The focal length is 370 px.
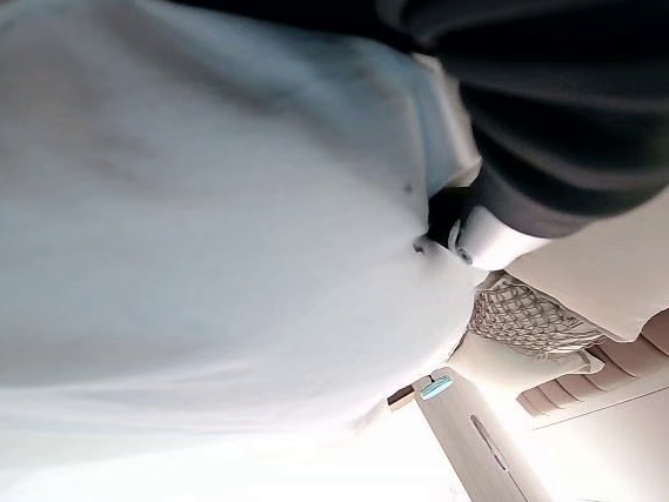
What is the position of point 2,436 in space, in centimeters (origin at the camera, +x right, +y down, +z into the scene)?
(-14.6, 8.2, 16.2)

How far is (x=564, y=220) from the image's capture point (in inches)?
4.41

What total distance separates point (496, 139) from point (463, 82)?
17mm

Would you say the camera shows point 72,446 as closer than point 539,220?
No

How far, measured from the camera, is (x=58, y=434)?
0.533 feet

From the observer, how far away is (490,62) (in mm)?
81

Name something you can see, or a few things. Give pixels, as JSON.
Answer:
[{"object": "sheet", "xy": [171, 216]}]

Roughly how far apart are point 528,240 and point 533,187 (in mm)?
35

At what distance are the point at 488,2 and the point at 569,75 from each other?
21 millimetres

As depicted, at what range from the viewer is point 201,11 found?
4.56 inches

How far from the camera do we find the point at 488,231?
0.440 ft

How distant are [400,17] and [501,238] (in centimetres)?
8.2

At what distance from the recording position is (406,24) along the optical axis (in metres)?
0.091

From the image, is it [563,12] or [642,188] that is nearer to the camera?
[563,12]

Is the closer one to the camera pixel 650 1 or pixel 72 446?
pixel 650 1

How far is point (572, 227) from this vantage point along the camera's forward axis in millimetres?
120

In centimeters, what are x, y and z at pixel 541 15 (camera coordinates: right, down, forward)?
(3.8, -4.3, 6.8)

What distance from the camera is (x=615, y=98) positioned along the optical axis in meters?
0.070
